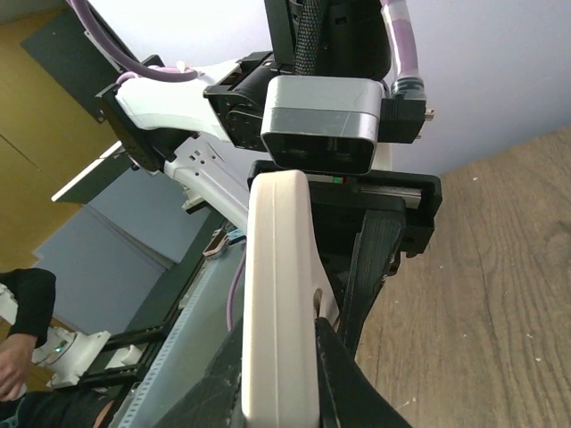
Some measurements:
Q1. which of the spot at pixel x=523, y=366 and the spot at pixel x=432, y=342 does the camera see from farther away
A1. the spot at pixel x=432, y=342

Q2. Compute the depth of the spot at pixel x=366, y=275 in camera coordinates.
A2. 15.5 cm

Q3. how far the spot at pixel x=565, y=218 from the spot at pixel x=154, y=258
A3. 365.0 cm

